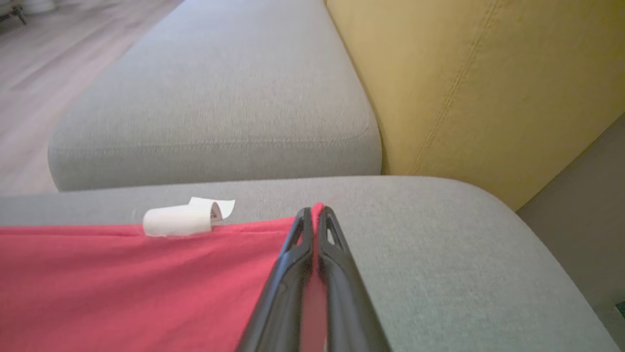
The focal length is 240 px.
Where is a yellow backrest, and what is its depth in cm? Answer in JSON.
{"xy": [493, 75], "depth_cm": 26.1}
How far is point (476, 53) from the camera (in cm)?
25.4
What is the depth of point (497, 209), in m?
0.267
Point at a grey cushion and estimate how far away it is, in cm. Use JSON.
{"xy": [228, 101], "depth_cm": 37.6}
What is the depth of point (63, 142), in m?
0.342
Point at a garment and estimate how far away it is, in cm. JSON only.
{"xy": [109, 289], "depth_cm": 15.7}
